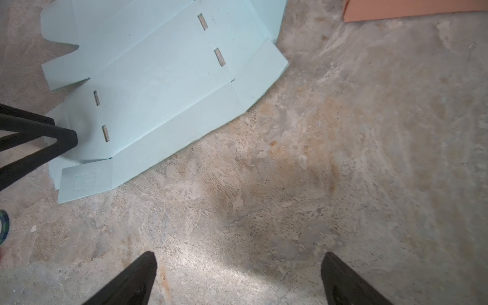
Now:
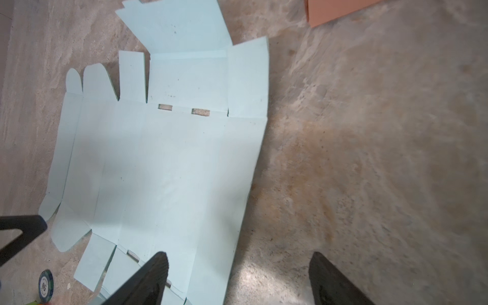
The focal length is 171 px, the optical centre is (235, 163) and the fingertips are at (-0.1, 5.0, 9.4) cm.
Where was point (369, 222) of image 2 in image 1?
[364, 179]
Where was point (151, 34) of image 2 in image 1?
out of view
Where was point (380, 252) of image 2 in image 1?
[369, 202]
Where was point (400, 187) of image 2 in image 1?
[390, 156]
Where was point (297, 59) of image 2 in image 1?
[328, 45]
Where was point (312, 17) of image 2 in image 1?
[347, 15]
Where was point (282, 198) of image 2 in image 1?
[298, 155]
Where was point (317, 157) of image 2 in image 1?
[332, 126]
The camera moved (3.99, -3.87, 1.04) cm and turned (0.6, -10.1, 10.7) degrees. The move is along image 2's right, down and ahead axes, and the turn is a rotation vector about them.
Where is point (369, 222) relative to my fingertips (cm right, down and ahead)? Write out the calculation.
In image 1: (364, 179)
Lens distortion: small
Without the rotation = (364, 179) rotated by (-0.6, 10.1, -10.7) degrees = (420, 152)
Shift in y = 152 - 222 = -70 px
Pixels from centre = 152 - 163 = -11 px
Depth = (focal length * move down - pixels from centre * move ahead) / shift = (171 * (-3.87) - (-11) * 1.04) / (-70) = (-661.77 - (-11.44)) / (-70) = -650.33 / (-70) = 9.3 cm
Right of the camera ≈ 7.3 cm
Down from the camera ≈ 3.0 cm
From the fingertips = (right, down, depth) - fingertips = (7.3, 3.0, 9.3) - (-0.1, 5.0, 9.4) = (7.4, -2.0, -0.1) cm
Between the fingers? no
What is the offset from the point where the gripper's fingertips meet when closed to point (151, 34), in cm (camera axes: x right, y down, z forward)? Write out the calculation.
In image 1: out of view, so can't triangulate
Depth ≈ 15.0 cm
Right of the camera ≈ -7.3 cm
Down from the camera ≈ -10.6 cm
From the fingertips = (right, down, depth) - fingertips = (-7.3, -10.6, 15.0) - (-0.1, 5.0, 9.4) = (-7.2, -15.6, 5.6) cm
Between the fingers? no
